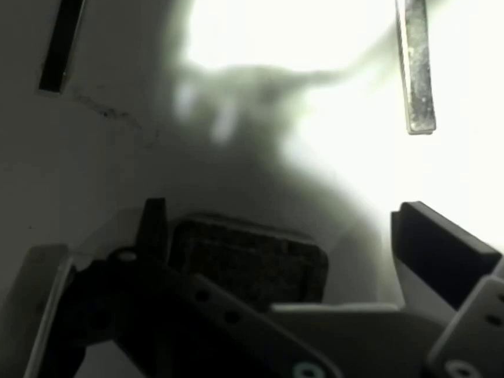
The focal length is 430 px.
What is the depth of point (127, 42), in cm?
18.7
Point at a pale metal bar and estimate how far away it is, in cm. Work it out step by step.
Position in the image: (416, 54)
Edges: (399, 56), (429, 54)
Size in the image = sqrt((429 - 399)^2 + (56 - 54)^2) = 30 px
Actual size ≈ 1.2 cm
Distance = focal length * actual size / size in the image = 430 * 1.2 / 30 = 17.2 cm
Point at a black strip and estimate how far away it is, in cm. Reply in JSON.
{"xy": [66, 31], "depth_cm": 19.0}
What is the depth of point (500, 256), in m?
0.115
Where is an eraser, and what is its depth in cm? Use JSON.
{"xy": [249, 262], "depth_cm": 16.3}
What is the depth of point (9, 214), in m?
0.182
